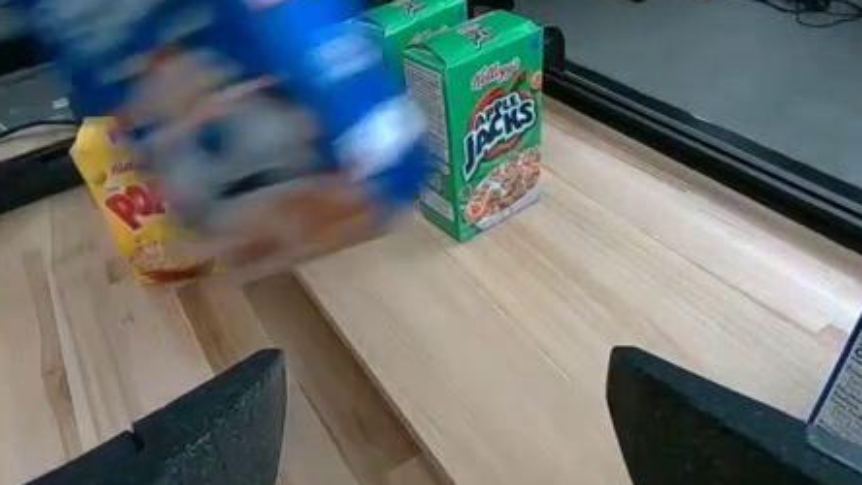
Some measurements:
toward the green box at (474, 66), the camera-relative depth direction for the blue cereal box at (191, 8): farther
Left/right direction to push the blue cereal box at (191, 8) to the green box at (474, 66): right.
